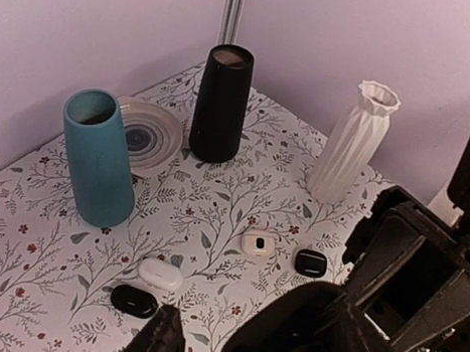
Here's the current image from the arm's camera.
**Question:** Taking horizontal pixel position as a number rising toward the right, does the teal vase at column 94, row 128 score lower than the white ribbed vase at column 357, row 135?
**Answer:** Yes

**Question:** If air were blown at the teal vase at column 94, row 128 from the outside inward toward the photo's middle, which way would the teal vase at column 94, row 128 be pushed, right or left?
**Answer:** Right

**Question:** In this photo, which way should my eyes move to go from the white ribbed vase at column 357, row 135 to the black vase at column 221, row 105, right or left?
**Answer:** Left

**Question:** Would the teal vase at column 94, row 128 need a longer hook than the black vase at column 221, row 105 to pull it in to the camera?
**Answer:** No

